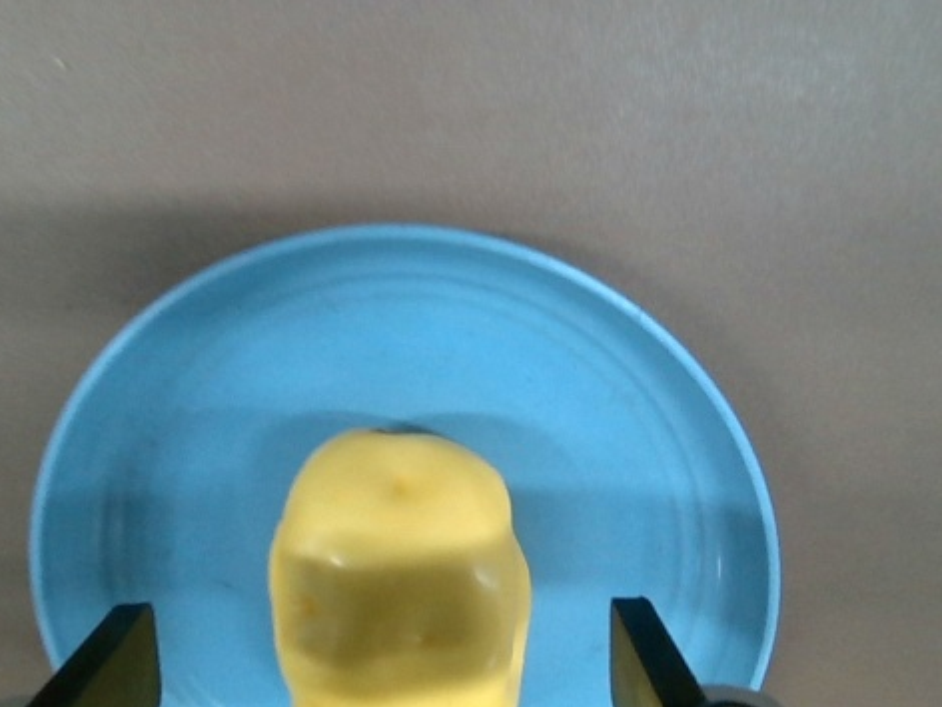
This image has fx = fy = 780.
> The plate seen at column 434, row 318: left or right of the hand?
right
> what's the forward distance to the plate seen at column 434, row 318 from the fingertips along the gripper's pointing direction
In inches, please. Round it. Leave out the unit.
2
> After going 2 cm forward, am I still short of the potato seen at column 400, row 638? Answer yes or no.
No
